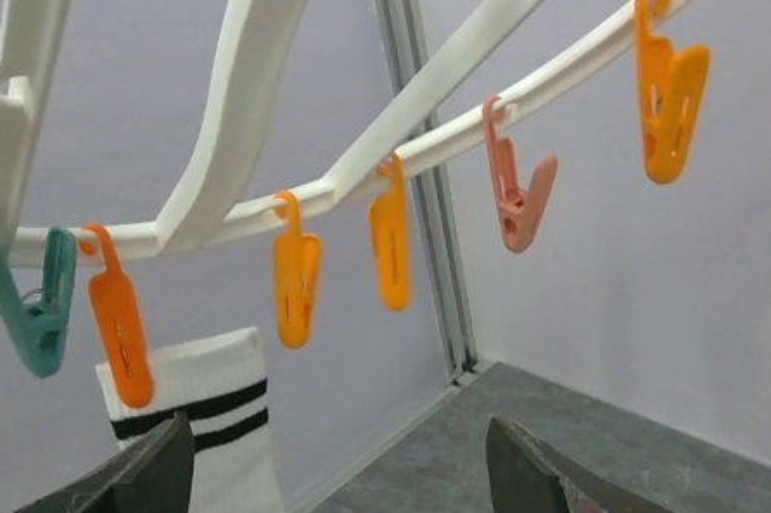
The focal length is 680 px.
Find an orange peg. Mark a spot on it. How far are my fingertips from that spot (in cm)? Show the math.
Where the fingertips would meet: at (341, 438), depth: about 14.9 cm
Orange peg: at (120, 334), depth: about 27.7 cm
Forward = object depth - fingertip depth = 27.7 - 14.9 = 12.8 cm
Right of the fingertips: about -9.2 cm
Down from the fingertips: about -2.5 cm
Straight-line distance = sqrt(forward^2 + right^2 + down^2) = sqrt(12.8^2 + (-9.2)^2 + (-2.5)^2) = 16.0 cm
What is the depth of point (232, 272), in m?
0.653
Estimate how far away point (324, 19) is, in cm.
63.2
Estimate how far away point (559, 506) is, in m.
0.101
